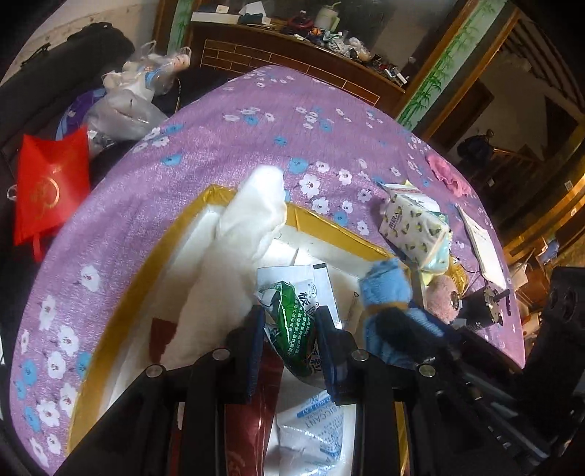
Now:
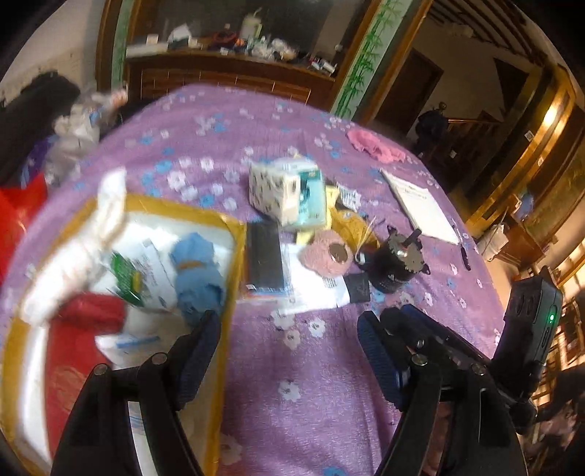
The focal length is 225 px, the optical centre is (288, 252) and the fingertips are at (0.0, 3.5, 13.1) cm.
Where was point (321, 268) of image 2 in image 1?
[443, 313]
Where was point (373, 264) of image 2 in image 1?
[467, 310]
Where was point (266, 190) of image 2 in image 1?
[414, 230]
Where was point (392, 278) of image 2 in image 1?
[478, 324]
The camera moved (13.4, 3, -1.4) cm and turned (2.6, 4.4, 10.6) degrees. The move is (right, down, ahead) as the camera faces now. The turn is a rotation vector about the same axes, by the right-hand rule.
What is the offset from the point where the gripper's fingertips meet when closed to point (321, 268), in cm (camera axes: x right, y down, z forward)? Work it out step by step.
Same point in image 1: (443, 313)
Lens distortion: too large to triangulate
Estimated depth ~ 22.5 cm
Right of the camera = (x - centre x) * depth / focal length = (321 - 288) * 22.5 / 225 = 3.3 cm
Down from the camera = (y - centre y) * depth / focal length = (268 - 252) * 22.5 / 225 = 1.6 cm
From the fingertips = (right, down, depth) - fingertips = (3.3, 1.6, 22.5) - (0.0, 3.5, 13.1) = (3.3, -1.9, 9.4) cm
Between the fingers? no
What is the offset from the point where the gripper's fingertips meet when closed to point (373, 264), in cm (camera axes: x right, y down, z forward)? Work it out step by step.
Same point in image 1: (467, 310)
Lens distortion: too large to triangulate
Estimated depth ~ 25.8 cm
Right of the camera ~ 10.2 cm
Down from the camera ~ 1.4 cm
From the fingertips = (right, down, depth) - fingertips = (10.2, 1.4, 25.8) - (0.0, 3.5, 13.1) = (10.2, -2.1, 12.7) cm
Between the fingers? no
